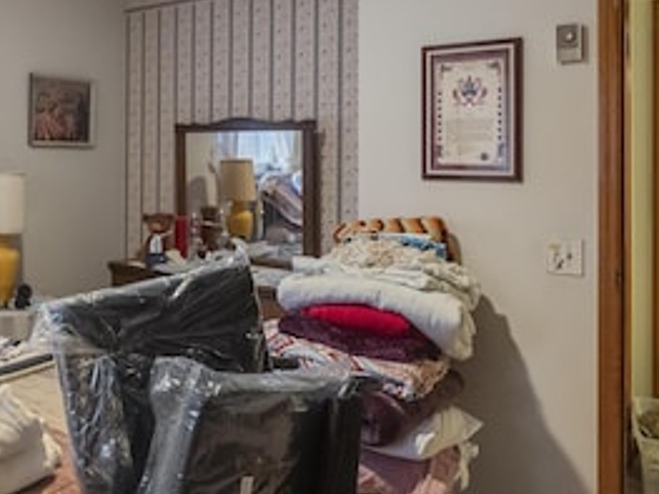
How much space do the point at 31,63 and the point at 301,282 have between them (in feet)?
7.24

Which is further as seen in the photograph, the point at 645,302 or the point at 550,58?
the point at 645,302

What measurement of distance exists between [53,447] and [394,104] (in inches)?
77.5

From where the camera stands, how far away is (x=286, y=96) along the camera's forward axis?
3709 mm

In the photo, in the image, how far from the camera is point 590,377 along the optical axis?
267 cm

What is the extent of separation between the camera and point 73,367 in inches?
48.3

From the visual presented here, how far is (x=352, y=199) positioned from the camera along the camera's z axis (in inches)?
144

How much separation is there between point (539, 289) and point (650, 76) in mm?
1623

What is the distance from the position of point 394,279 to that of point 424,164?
62 centimetres

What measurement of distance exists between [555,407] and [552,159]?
2.83ft

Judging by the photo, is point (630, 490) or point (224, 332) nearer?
point (224, 332)

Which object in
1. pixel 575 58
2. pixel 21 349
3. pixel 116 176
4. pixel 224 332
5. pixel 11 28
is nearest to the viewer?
pixel 224 332

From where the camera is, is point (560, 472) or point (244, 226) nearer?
point (560, 472)

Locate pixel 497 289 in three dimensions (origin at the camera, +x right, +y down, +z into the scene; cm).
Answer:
(57, 13, 275)

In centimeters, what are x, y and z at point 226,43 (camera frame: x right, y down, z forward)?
(-60, -117, 382)

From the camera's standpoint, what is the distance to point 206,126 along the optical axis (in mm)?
3880

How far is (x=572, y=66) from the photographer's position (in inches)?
99.8

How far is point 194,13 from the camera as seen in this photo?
389cm

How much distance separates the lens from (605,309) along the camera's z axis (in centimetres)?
259

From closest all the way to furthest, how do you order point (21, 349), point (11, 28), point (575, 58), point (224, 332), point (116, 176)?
point (224, 332) → point (21, 349) → point (575, 58) → point (11, 28) → point (116, 176)

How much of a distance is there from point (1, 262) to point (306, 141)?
1692 millimetres

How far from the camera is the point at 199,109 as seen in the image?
13.0ft

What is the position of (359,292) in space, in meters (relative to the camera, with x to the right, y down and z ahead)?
(0.07, 0.13, 2.34)
